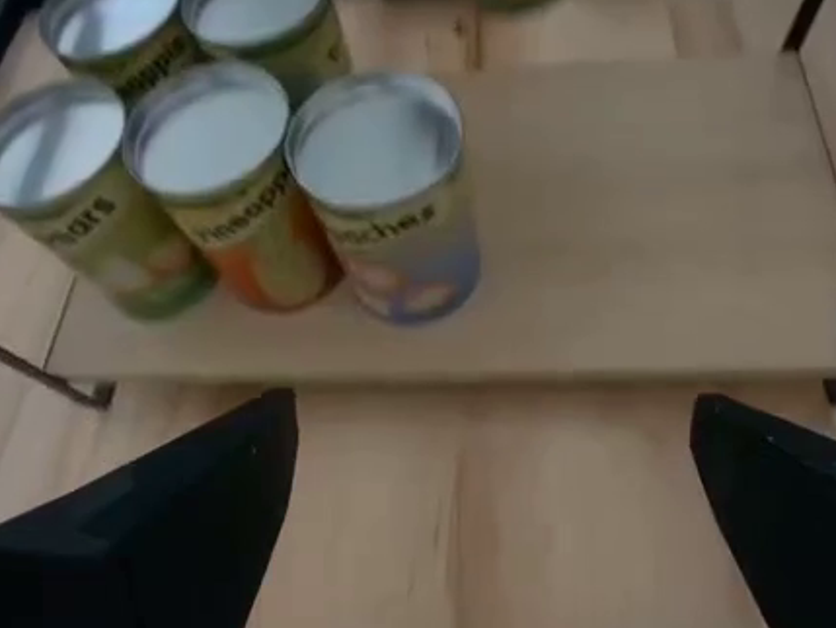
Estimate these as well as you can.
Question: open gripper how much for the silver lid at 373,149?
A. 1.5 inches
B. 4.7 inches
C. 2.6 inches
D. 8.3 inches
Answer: C

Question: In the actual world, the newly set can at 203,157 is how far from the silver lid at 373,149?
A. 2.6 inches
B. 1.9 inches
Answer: A

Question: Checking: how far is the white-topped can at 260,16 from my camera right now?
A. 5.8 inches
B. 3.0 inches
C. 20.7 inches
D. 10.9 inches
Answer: D

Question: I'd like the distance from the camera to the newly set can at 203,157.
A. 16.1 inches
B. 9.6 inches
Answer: B

